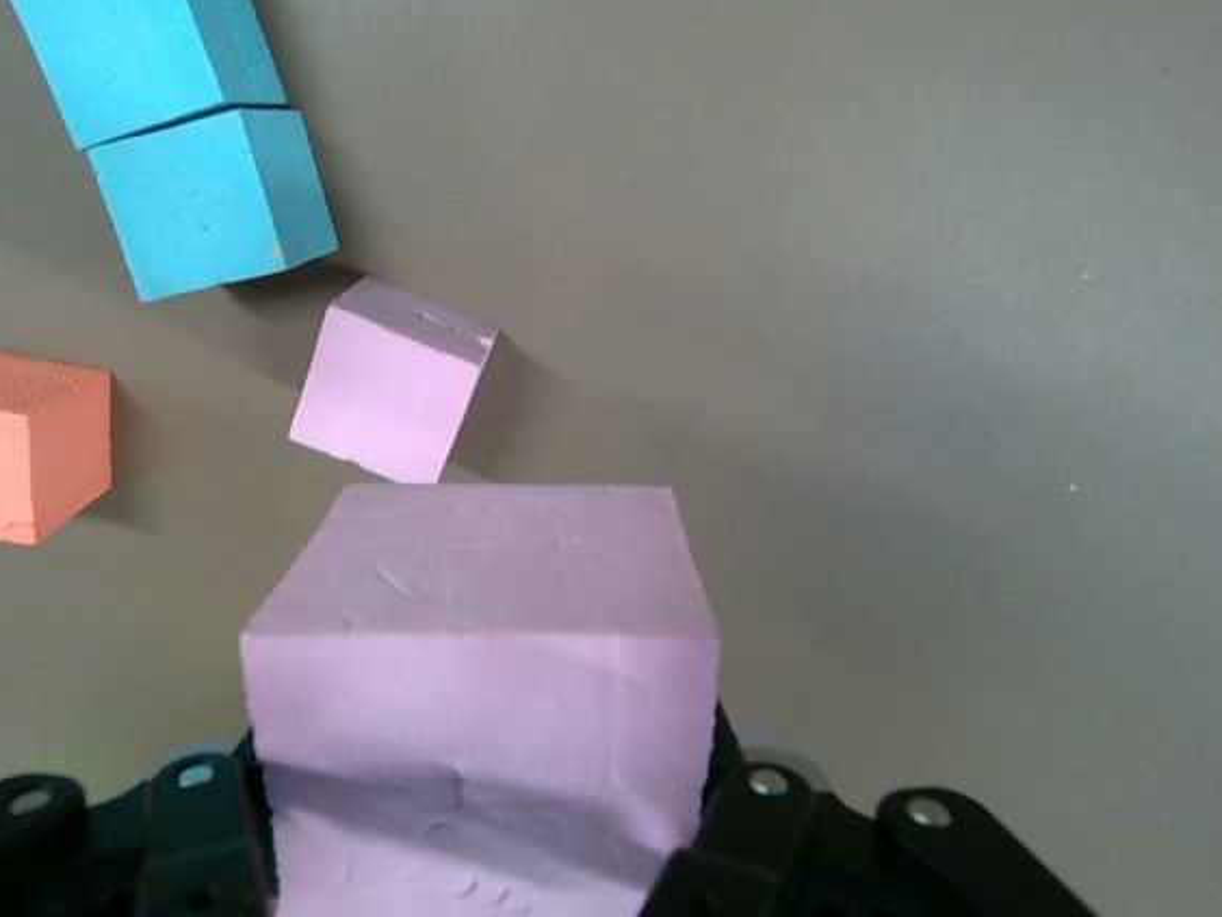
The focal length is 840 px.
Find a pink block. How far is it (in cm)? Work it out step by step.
Pixel: (479, 666)
Opposite edges: (250, 701), (716, 701)
Apparent span = 716 - 250 = 466 px
Actual span ≈ 6.4 cm
Distance from the camera = focal length · actual span / apparent span = 840 · 6.4 / 466 = 11.5 cm
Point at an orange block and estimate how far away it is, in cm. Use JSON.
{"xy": [3, 438], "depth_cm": 34.3}
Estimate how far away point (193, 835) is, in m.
0.096
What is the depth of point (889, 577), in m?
0.403
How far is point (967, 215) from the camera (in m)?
0.344
